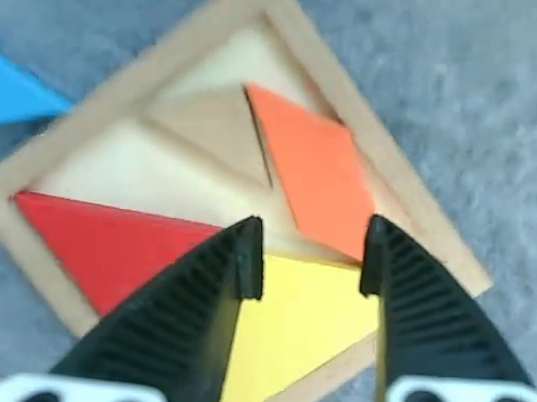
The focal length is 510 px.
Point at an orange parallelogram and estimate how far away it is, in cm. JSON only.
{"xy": [318, 164], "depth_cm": 15.8}
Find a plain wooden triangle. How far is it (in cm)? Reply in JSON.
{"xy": [218, 128], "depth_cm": 16.3}
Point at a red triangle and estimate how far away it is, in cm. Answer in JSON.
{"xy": [108, 244], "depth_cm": 16.3}
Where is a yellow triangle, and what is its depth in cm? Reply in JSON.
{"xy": [295, 312], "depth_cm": 16.2}
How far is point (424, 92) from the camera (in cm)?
16.4
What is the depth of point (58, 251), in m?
0.164
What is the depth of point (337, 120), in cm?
16.2
